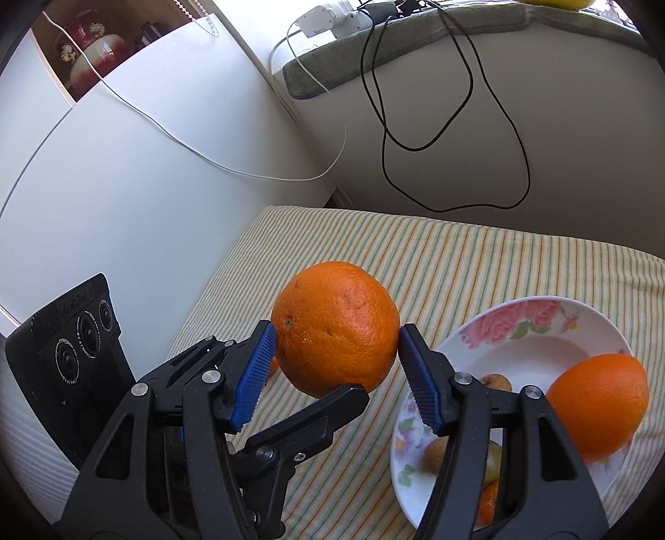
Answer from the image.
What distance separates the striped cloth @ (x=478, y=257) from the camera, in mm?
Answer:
199
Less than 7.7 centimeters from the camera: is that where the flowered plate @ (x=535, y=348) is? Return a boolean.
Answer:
False
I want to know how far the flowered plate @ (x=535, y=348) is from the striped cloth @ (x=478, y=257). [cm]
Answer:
9.8
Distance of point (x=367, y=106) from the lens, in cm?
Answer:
34.8
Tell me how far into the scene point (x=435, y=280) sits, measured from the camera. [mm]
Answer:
209
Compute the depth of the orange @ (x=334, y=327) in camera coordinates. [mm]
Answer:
95
